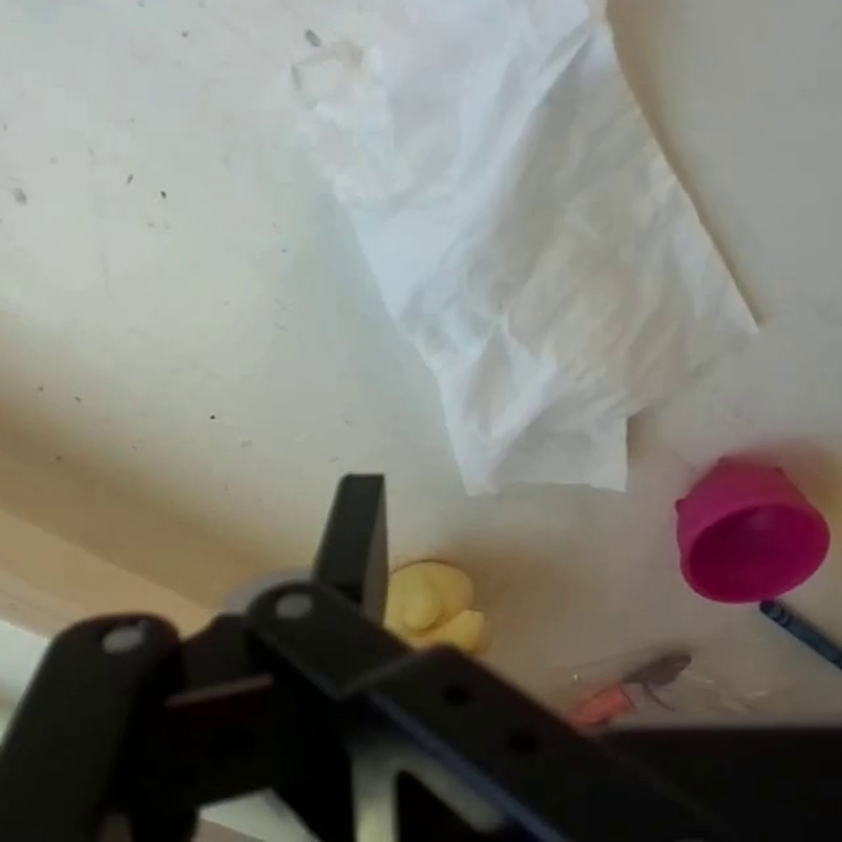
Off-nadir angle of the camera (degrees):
39°
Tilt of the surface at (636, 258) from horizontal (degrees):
17°
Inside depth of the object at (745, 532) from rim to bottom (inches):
1.0 inches
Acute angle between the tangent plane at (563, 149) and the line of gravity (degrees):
58°
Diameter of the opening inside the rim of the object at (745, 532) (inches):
2.2 inches
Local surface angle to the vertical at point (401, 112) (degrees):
57°
